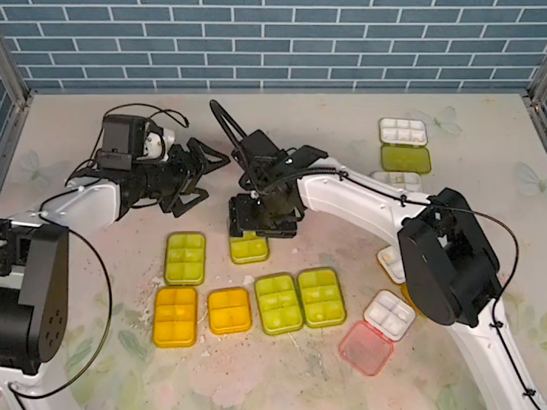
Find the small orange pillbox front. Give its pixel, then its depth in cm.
(229, 309), 90.0 cm
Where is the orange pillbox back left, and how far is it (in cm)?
(174, 323), 88.0 cm
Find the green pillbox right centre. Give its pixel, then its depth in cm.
(323, 298), 91.3 cm
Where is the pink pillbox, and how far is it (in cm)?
(368, 346), 87.6 cm
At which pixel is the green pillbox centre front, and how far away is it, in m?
(280, 306), 0.899 m
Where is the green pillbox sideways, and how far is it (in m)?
(184, 252), 0.968 m
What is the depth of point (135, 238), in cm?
99.9
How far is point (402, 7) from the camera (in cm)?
110.2
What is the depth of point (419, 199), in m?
0.624
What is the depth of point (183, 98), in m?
1.239
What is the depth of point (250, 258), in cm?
95.8
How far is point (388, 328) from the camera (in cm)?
88.6
